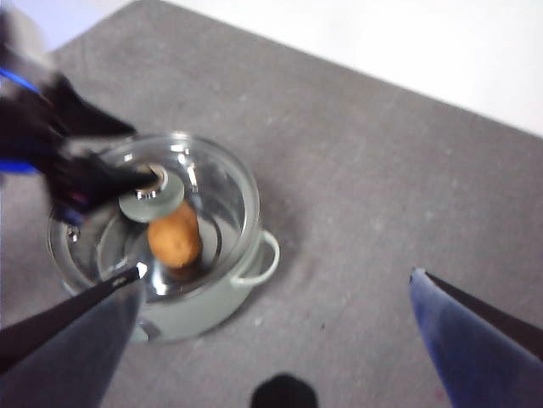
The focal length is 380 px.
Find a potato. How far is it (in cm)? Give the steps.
Location: (176, 239)
Edges: (153, 255), (197, 225)
Span in pixels = sqrt((197 - 153)^2 + (255 - 225)^2) = 53 px
Actual span ≈ 6.5 cm
Distance = focal length * actual span / span in pixels = 380 * 6.5 / 53 = 46.6 cm
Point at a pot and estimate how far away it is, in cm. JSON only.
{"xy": [230, 297], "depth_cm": 45.0}
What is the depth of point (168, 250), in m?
0.468
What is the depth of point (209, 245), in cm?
51.8
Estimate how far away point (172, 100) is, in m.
0.752
